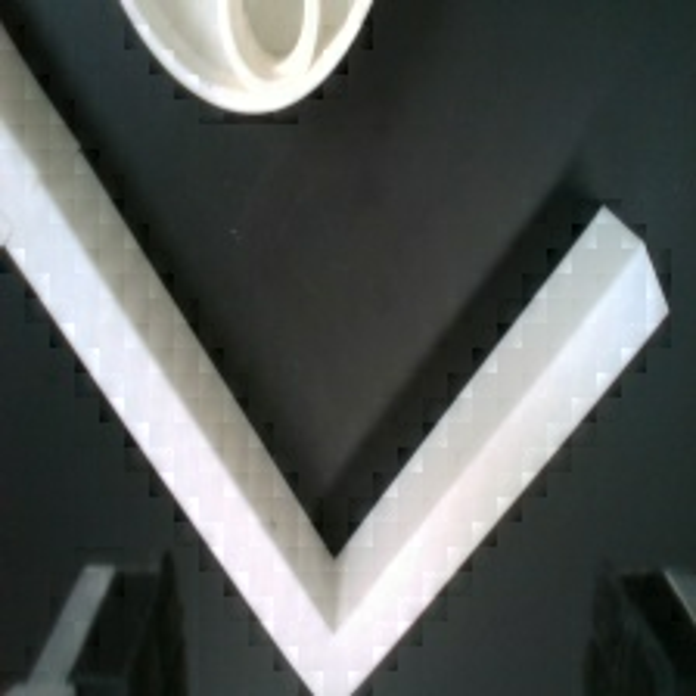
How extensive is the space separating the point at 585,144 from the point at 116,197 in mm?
191

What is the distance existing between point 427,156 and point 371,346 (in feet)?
0.17

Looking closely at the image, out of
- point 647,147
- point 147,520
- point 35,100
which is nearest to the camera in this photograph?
point 35,100

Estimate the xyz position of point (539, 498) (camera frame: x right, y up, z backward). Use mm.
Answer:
(90, -43, -238)

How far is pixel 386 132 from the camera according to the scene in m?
0.20

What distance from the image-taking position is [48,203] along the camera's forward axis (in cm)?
16.8

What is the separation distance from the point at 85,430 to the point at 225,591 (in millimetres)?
77

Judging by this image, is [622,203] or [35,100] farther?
[622,203]

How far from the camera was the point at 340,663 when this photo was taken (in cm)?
21.9

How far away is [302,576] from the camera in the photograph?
0.701 ft

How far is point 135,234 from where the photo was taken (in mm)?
202

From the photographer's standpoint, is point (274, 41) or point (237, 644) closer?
point (274, 41)

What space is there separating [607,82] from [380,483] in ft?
0.44

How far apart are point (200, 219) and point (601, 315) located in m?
0.16

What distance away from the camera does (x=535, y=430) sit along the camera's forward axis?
195 mm

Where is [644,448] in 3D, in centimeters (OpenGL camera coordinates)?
(13.9, -2.9, -23.4)

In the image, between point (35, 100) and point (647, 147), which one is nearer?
point (35, 100)

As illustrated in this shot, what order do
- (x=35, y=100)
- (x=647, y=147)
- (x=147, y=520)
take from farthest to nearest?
(x=147, y=520) → (x=647, y=147) → (x=35, y=100)

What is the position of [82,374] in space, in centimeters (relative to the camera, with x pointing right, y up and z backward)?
(-11.9, -0.8, -21.6)

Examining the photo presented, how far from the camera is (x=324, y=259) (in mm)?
208

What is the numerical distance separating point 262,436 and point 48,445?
0.10m

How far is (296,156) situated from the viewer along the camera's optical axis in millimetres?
198

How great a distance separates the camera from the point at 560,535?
0.24m
